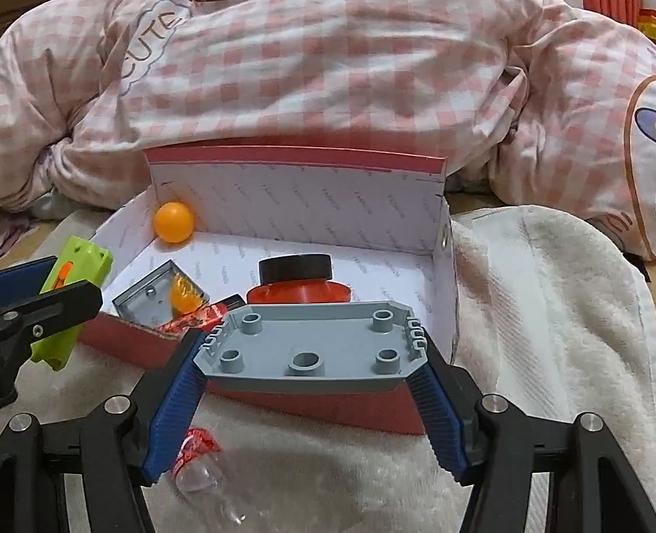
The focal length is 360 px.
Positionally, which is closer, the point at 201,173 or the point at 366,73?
the point at 366,73

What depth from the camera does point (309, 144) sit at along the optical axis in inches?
10.87

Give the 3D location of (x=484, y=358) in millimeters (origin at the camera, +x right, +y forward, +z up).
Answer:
(100, 207, -60)

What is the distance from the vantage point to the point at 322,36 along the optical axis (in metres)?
0.249

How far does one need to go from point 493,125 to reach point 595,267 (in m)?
0.161

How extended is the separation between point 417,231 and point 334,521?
22.2 centimetres

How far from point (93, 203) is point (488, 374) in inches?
17.19

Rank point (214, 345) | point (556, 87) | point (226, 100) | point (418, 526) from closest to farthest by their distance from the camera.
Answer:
point (214, 345) < point (418, 526) < point (226, 100) < point (556, 87)

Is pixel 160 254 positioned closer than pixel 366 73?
No

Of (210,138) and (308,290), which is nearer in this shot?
(308,290)

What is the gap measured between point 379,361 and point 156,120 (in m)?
0.311

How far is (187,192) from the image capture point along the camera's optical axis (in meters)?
0.317

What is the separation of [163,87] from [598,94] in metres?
0.442

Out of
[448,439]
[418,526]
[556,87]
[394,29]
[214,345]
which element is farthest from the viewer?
[556,87]

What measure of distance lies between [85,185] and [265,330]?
1.168ft

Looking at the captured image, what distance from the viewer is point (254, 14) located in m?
0.266

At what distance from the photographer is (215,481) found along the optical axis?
0.513 ft

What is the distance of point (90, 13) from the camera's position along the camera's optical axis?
31.4 centimetres

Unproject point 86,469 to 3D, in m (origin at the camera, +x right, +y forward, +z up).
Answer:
(-0.047, 0.050, -0.042)

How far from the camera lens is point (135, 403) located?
0.240 feet

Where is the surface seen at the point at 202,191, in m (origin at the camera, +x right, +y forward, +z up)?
(-0.117, 0.312, 0.069)

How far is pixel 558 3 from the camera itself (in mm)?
279

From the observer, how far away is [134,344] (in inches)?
7.60
